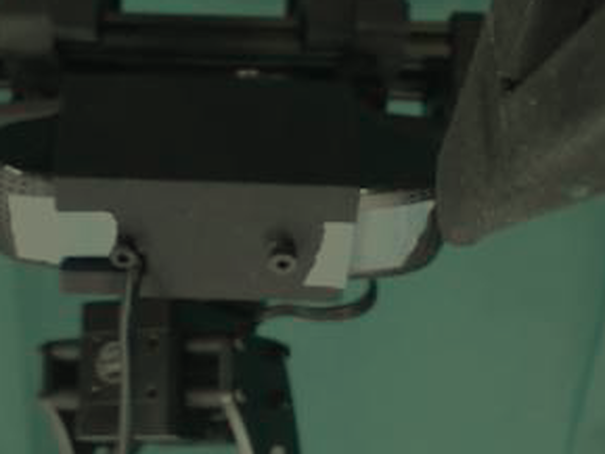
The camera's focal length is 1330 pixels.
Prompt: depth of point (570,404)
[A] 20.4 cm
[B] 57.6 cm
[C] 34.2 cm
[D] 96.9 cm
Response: [B]

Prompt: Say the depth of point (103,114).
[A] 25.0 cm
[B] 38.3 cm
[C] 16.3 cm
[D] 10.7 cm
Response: [A]

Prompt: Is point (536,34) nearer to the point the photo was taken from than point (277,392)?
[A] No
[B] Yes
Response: [B]

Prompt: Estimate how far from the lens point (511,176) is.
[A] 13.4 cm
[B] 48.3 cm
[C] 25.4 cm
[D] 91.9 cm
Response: [A]

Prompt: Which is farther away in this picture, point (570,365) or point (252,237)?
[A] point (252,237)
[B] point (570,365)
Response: [B]

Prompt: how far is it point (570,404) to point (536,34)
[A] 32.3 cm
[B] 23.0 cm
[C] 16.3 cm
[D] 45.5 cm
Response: [D]

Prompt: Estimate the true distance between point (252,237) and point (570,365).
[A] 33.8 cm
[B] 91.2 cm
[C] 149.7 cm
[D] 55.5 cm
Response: [A]

